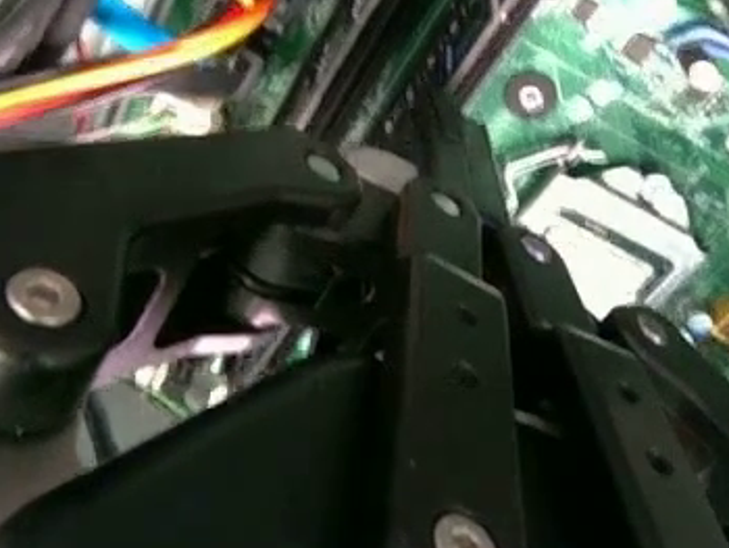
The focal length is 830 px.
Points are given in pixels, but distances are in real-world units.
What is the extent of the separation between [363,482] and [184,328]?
0.042 m

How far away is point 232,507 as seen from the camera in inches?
2.71

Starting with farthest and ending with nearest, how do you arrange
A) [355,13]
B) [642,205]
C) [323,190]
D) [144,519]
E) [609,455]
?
[642,205], [355,13], [323,190], [609,455], [144,519]

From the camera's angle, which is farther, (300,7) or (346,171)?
(300,7)

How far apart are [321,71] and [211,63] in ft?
0.101

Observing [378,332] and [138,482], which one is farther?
[378,332]

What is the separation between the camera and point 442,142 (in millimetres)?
151

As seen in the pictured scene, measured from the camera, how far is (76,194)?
89 millimetres

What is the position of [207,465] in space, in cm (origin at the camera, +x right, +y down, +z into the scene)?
(-1.3, 1.6, 7.1)

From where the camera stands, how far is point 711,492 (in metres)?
0.108

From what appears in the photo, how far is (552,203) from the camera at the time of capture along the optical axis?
0.648ft

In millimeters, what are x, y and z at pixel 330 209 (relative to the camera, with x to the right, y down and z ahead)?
(-5, -9, 113)

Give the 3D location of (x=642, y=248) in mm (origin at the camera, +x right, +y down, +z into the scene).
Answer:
(69, -6, 203)

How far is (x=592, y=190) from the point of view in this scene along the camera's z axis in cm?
19.4

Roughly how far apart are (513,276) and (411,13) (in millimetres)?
75

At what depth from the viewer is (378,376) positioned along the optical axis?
0.293 ft

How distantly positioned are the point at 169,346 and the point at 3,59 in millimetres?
62

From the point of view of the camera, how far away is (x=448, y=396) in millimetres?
82

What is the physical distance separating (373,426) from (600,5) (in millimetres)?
124

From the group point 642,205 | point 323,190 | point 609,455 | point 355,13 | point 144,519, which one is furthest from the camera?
point 642,205

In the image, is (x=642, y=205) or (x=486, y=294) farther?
(x=642, y=205)

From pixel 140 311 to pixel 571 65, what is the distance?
0.389ft

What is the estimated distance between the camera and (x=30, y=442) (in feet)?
0.247
